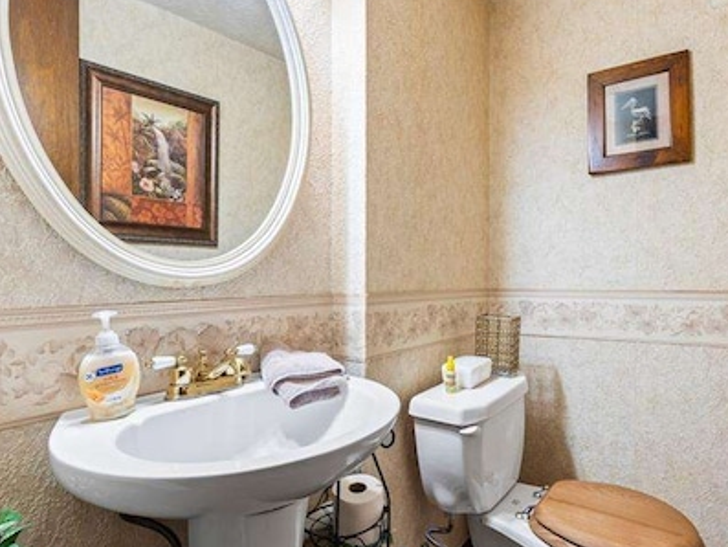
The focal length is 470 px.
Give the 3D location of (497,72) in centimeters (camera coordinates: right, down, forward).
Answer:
(53, -78, 177)

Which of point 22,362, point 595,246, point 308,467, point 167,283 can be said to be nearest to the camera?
point 308,467

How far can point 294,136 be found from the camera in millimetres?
1191

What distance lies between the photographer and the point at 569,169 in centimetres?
160

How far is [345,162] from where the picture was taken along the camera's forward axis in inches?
49.6

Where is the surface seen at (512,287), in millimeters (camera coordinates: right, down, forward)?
(570, 52, 1719)

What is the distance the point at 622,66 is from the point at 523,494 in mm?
1414

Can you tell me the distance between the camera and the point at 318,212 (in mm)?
1237

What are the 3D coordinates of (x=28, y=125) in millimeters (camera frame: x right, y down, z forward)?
(-509, -226, 766)

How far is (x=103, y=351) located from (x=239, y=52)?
709 mm

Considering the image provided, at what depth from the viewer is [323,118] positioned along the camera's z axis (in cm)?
126

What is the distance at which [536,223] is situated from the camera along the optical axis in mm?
1670

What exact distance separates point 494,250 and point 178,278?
3.95 ft

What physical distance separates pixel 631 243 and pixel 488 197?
21.4 inches

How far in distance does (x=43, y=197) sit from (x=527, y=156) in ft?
4.85

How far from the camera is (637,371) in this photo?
1456mm

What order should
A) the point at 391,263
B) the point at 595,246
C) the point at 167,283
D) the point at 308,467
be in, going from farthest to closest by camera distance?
the point at 595,246 > the point at 391,263 > the point at 167,283 > the point at 308,467

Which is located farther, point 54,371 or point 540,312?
point 540,312

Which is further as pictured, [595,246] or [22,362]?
[595,246]

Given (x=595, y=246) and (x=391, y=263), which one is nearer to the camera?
(x=391, y=263)

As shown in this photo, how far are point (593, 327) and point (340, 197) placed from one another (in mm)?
979

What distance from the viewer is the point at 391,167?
1301 millimetres

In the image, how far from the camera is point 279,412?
0.96m
